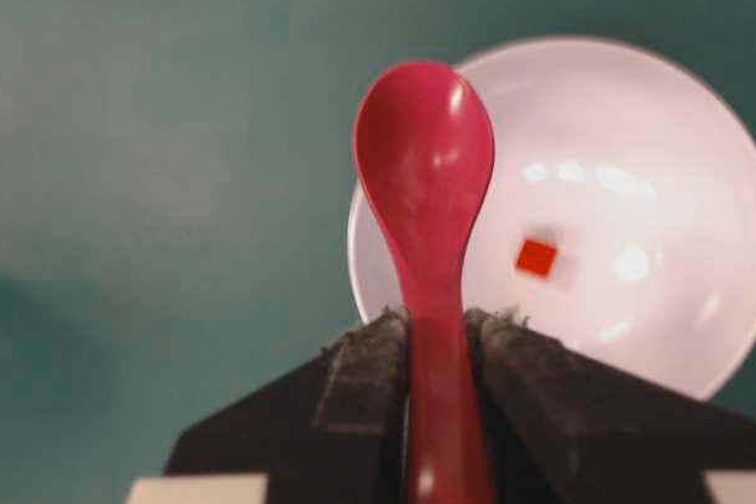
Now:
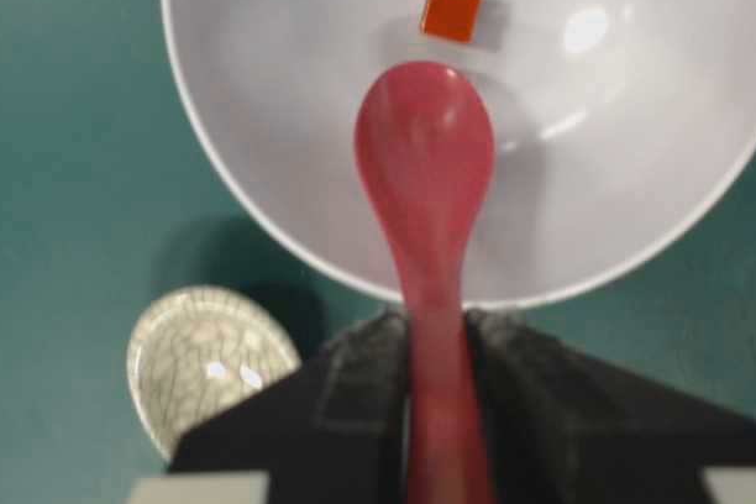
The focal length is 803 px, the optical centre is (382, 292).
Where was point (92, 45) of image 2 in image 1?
[275, 256]
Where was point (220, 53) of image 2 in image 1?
[376, 252]
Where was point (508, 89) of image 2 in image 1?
[573, 308]
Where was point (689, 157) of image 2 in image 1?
[704, 352]
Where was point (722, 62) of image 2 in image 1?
[726, 289]
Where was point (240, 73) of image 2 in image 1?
[386, 268]
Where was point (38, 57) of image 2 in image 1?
[235, 261]
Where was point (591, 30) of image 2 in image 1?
[635, 271]
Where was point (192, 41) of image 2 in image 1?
[360, 240]
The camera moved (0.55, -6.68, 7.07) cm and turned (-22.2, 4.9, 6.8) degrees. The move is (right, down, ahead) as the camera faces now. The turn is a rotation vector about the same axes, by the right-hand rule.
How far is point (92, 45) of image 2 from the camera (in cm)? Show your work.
Same point in image 1: (275, 256)
Lens distortion: small
Corrected for the turn = (275, 256) rotated by (22.2, -4.9, -6.8) degrees = (165, -62)
Disparity in y = -62 − 45 = -107 px
Pixels from centre = -62 − 292 = -354 px
Depth = (focal length × move down − pixels from centre × move ahead) / disparity = (803 × (-6.68) − (-354) × 7.07) / (-107) = (-5364.04 − (-2502.78)) / (-107) = -2861.26 / (-107) = 26.7 cm
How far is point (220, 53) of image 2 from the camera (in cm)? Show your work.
Same point in image 1: (376, 252)
Lens distortion: small
Corrected for the turn = (376, 252) rotated by (22.2, -4.9, -6.8) degrees = (277, -78)
Disparity in y = -78 − 53 = -131 px
Pixels from centre = -78 − 292 = -370 px
Depth = (focal length × move down − pixels from centre × move ahead) / disparity = (803 × (-6.68) − (-370) × 7.07) / (-131) = (-5364.04 − (-2615.9)) / (-131) = -2748.14 / (-131) = 21.0 cm
